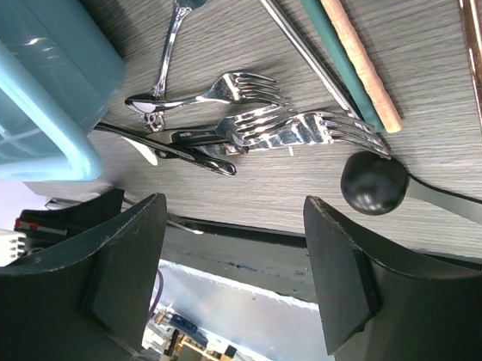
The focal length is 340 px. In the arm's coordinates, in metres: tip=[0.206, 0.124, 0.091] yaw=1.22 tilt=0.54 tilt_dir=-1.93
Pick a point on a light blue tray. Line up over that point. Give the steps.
Light blue tray: pixel (44, 74)
Going straight down, the gripper lands at: (305, 100)
Gap right in the image ≈ -0.109 m
Gap up in the image ≈ 0.025 m
Image right, in the arm's axes = (cos(yaw), sin(yaw)) = (cos(1.22), sin(1.22)) = (0.344, 0.939)
Image up, in the arm's axes = (-sin(yaw), cos(yaw)) = (-0.939, 0.344)
Move = gap right × image right + gap up × image up = -0.109 × (0.344, 0.939) + 0.025 × (-0.939, 0.344) = (-0.061, -0.094) m
Target = tip + move = (0.206, 0.124) + (-0.061, -0.094) = (0.145, 0.030) m
Length of the move = √((-0.061)² + (-0.094)²) = 0.112 m
Lined up before moving (within 0.02 m)? 0.112 ≥ 0.02, so no
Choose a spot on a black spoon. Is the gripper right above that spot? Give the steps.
Black spoon: pixel (374, 184)
Going straight down, the gripper lands at: (305, 100)
Gap right in the image ≈ 0.053 m
Gap up in the image ≈ -0.026 m
Image right, in the arm's axes = (cos(yaw), sin(yaw)) = (cos(1.22), sin(1.22)) = (0.344, 0.939)
Image up, in the arm's axes = (-sin(yaw), cos(yaw)) = (-0.939, 0.344)
Move = gap right × image right + gap up × image up = 0.053 × (0.344, 0.939) + (-0.026) × (-0.939, 0.344) = (0.043, 0.041) m
Target = tip + move = (0.206, 0.124) + (0.043, 0.041) = (0.249, 0.165) m
Length of the move = √(0.043² + 0.041²) = 0.059 m
Lined up (within 0.02 m)? 0.059 ≥ 0.02, so no
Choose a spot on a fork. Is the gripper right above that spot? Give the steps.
Fork: pixel (239, 87)
Going straight down, the gripper lands at: (305, 100)
Gap right in the image ≈ -0.042 m
Gap up in the image ≈ -0.006 m (measured parallel to the ground, though from here the point appears above the landing spot)
Image right, in the arm's axes = (cos(yaw), sin(yaw)) = (cos(1.22), sin(1.22)) = (0.344, 0.939)
Image up, in the arm's axes = (-sin(yaw), cos(yaw)) = (-0.939, 0.344)
Move = gap right × image right + gap up × image up = -0.042 × (0.344, 0.939) + (-0.006) × (-0.939, 0.344) = (-0.009, -0.042) m
Target = tip + move = (0.206, 0.124) + (-0.009, -0.042) = (0.197, 0.082) m
Length of the move = √((-0.009)² + (-0.042)²) = 0.043 m
Lined up (within 0.02 m)? 0.043 ≥ 0.02, so no
